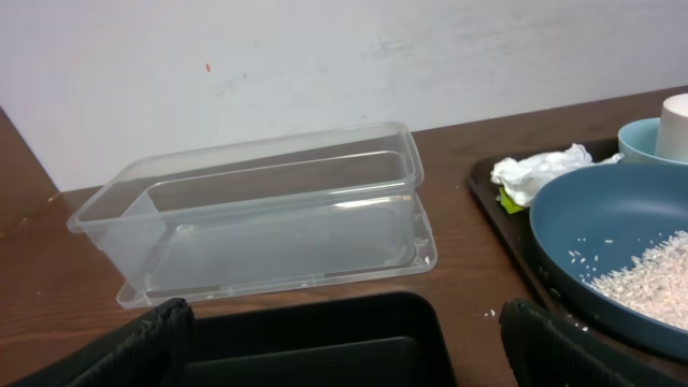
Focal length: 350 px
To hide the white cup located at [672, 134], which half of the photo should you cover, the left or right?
right
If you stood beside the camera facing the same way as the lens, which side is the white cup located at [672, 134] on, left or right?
right
